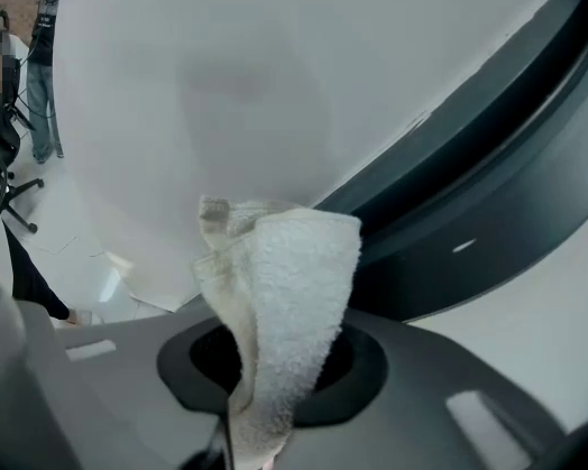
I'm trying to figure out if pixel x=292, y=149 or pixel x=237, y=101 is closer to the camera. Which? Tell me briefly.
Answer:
Pixel x=237, y=101 is closer to the camera.
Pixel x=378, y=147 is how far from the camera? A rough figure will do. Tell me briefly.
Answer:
Close to 4 inches.
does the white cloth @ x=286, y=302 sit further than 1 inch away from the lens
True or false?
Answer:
True.
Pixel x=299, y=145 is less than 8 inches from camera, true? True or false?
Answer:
True.
